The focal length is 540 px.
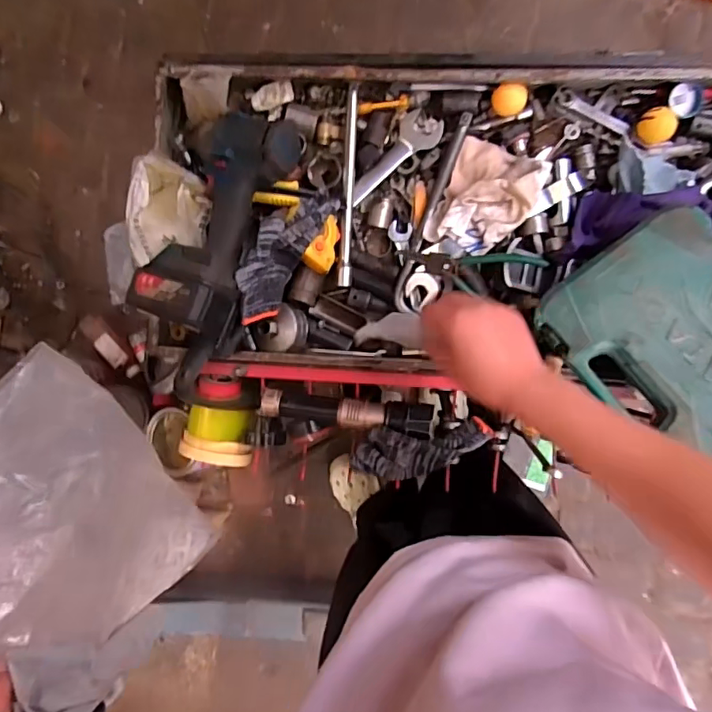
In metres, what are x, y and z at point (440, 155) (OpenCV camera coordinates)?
(0.101, -0.239, 0.648)

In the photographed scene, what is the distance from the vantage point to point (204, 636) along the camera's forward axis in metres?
1.460

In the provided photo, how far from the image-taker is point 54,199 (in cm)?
138.4

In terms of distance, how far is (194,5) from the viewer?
51.10 inches

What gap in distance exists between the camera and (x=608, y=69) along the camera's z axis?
0.577 metres

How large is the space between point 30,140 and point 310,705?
1.503 metres

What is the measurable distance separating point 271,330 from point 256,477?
844mm

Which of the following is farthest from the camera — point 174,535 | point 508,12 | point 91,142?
point 91,142

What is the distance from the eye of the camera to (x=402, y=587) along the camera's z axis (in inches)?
17.26

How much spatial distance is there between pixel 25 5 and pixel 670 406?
160.9 centimetres

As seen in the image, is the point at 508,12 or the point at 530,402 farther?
the point at 508,12

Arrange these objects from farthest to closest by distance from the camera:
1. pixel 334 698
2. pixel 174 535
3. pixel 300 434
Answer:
pixel 300 434, pixel 174 535, pixel 334 698

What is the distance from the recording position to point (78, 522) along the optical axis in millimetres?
458

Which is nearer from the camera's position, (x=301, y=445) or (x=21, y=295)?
(x=301, y=445)

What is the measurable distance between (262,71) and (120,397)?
964mm

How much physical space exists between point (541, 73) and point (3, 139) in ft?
4.433

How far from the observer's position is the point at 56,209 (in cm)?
139.0

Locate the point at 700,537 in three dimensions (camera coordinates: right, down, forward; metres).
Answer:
(0.219, 0.116, 0.345)

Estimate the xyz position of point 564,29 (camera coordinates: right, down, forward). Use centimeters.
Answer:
(47.0, -73.5, 122.0)

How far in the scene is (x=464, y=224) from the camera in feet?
2.038

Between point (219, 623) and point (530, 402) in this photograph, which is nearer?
point (530, 402)

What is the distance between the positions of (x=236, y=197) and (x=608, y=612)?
52.4 centimetres

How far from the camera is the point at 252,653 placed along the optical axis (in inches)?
55.30
